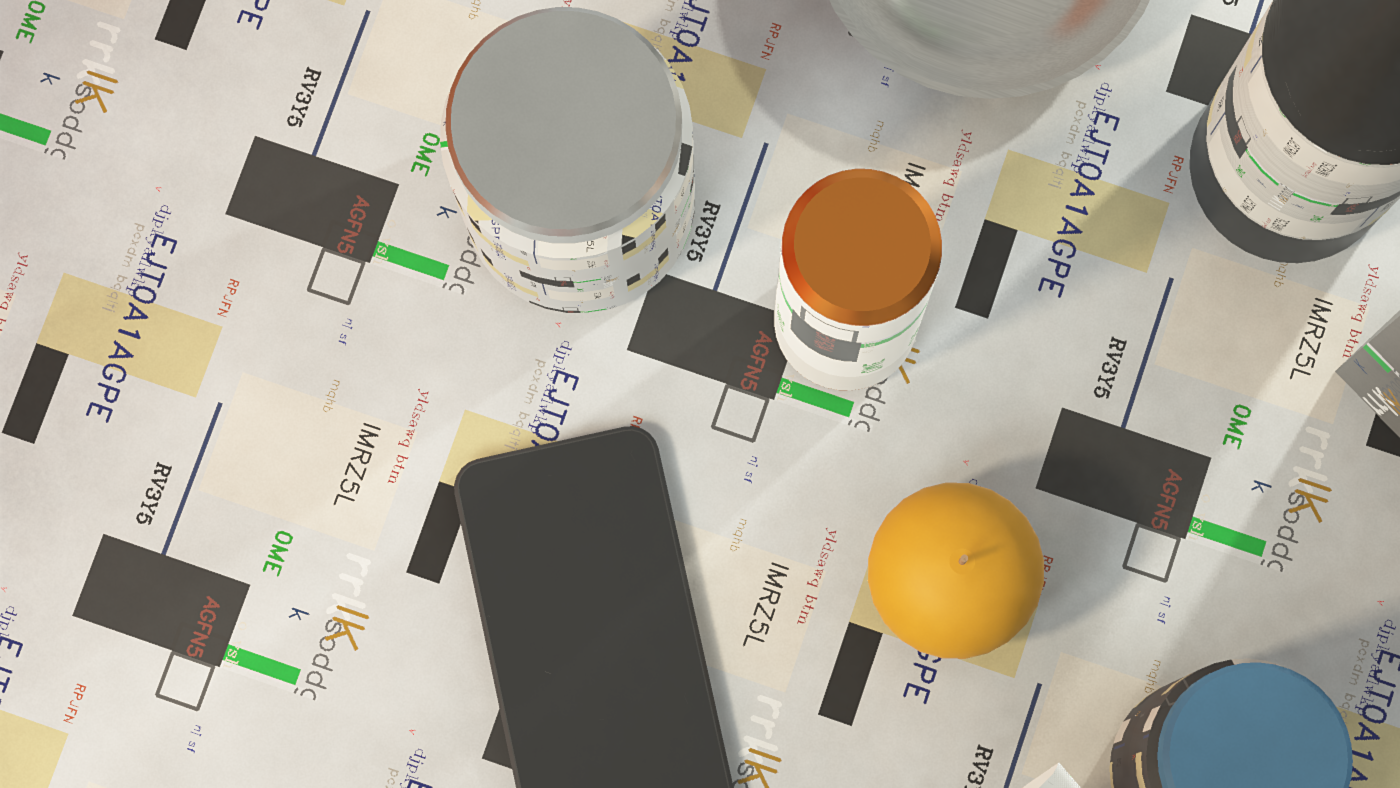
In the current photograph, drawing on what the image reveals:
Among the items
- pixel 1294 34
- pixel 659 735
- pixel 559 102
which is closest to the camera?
pixel 1294 34

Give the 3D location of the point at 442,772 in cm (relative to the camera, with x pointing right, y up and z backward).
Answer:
(-9.4, -13.8, -107.1)

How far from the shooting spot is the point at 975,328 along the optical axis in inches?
43.21

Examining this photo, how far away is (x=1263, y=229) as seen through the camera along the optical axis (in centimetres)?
106.5

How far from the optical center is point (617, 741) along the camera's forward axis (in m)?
1.064

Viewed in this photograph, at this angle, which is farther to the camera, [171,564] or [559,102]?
[171,564]

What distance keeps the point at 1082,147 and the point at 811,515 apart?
173 mm

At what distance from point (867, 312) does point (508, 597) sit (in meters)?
0.195

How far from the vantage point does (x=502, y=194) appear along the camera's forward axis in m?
0.982

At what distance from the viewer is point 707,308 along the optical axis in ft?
3.607

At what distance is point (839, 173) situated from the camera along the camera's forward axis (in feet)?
3.194

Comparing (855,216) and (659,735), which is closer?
(855,216)

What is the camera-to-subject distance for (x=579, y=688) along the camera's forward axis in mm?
1068

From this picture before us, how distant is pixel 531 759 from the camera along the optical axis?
41.87 inches

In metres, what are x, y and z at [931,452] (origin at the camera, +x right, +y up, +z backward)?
(0.086, -0.022, -1.090)

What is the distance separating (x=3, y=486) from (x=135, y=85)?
15.9cm

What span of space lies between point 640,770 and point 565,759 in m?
0.027
